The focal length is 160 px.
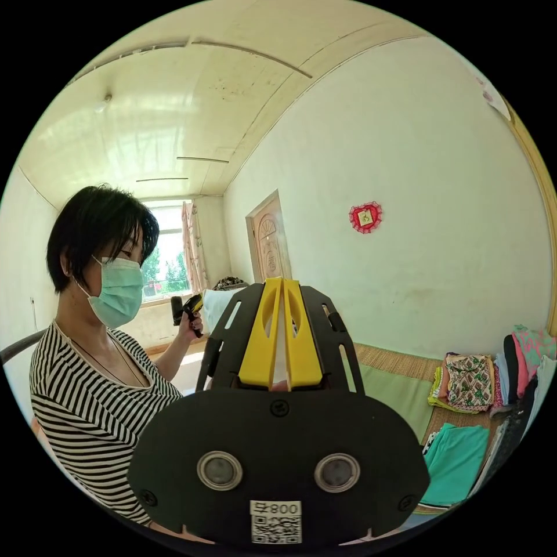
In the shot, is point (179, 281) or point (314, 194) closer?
point (314, 194)

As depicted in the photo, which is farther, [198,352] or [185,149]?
[198,352]

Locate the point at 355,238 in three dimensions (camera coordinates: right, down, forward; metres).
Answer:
(0.628, -0.365, 1.271)

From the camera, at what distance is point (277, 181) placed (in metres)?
1.905

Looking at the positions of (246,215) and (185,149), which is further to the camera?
(246,215)

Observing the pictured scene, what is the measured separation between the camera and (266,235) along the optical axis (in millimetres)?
2468

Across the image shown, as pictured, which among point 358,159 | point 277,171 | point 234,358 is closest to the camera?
point 234,358

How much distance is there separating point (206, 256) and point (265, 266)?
152.1 cm

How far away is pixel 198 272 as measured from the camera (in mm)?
3137

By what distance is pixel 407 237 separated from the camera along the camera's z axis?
3.056 feet

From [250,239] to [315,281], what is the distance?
5.181ft

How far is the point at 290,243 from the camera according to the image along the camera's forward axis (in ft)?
6.390

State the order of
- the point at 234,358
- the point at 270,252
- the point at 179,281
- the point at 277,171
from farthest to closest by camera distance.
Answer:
the point at 179,281 > the point at 270,252 > the point at 277,171 > the point at 234,358

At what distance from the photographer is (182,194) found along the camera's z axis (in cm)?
282.3

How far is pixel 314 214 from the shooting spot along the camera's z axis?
1567 mm

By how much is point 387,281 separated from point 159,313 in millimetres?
3775

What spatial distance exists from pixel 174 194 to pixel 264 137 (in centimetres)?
220.6

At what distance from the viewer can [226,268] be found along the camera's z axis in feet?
11.523

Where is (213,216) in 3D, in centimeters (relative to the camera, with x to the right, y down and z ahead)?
(-153.2, -147.4, 330.4)

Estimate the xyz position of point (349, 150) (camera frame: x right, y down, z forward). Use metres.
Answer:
(0.602, -1.160, 1.084)

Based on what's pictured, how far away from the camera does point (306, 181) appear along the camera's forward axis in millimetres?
1548

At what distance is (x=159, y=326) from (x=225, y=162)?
3.430 m

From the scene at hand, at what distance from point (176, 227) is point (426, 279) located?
4187mm
